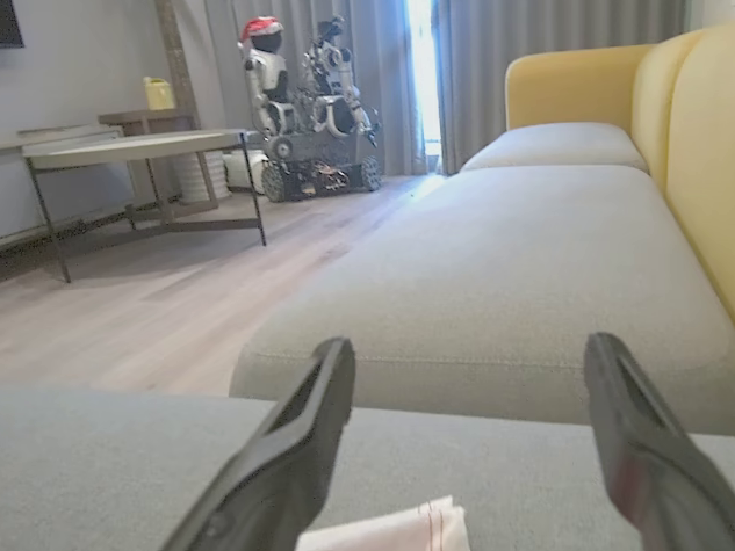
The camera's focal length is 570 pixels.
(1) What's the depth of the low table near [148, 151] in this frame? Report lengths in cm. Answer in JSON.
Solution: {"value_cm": 216.7}
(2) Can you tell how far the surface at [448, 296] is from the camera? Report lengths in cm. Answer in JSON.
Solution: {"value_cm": 64.8}
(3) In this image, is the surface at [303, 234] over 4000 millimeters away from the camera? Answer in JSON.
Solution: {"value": false}
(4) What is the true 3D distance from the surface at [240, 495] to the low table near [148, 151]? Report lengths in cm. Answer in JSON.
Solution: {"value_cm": 226.7}
